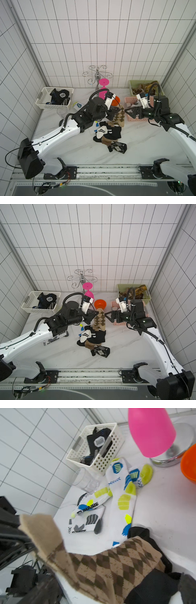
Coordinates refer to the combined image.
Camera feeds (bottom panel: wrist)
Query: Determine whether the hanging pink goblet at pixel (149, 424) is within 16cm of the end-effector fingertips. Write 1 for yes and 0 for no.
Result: 0
